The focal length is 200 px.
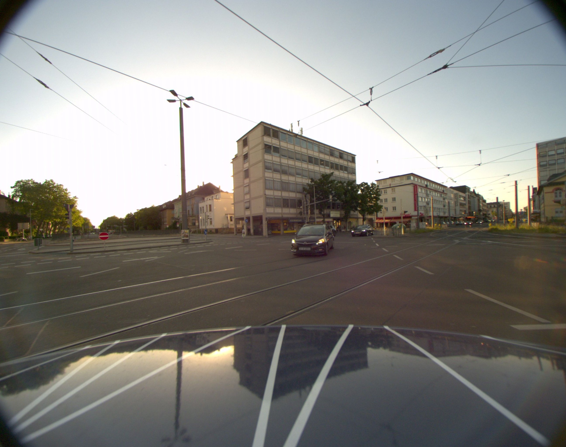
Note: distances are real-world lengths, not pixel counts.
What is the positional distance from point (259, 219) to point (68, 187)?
7920cm

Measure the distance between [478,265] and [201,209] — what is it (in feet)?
206

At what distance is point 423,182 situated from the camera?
63.7 m

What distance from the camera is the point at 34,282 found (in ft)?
22.6

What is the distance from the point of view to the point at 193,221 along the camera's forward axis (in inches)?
2618

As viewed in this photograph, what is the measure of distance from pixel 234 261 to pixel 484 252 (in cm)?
1214

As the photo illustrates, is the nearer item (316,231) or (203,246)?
(316,231)

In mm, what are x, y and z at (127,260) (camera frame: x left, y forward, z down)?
(8838, 11203, 1943)

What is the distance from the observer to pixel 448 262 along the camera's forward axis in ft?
25.5

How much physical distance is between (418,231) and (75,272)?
32781 millimetres

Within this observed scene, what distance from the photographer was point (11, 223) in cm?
5719

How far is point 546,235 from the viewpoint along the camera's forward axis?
1714cm

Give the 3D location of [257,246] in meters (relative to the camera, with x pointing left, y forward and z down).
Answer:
(2.16, 15.88, 1.69)

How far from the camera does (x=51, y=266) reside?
10.0 m

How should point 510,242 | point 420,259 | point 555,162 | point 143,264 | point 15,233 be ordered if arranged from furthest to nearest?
point 555,162 > point 15,233 > point 510,242 > point 143,264 > point 420,259

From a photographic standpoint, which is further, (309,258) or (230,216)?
(230,216)

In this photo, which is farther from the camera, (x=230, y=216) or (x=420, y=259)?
(x=230, y=216)

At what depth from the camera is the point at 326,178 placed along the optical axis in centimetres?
3463

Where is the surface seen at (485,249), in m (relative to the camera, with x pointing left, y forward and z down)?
(-10.90, 10.78, 1.28)

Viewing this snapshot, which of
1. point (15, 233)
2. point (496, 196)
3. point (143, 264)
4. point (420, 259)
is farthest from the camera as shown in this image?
point (15, 233)

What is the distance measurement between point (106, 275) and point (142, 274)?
1.30m

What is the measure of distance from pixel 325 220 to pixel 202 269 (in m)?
35.4

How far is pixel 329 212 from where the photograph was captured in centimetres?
4483
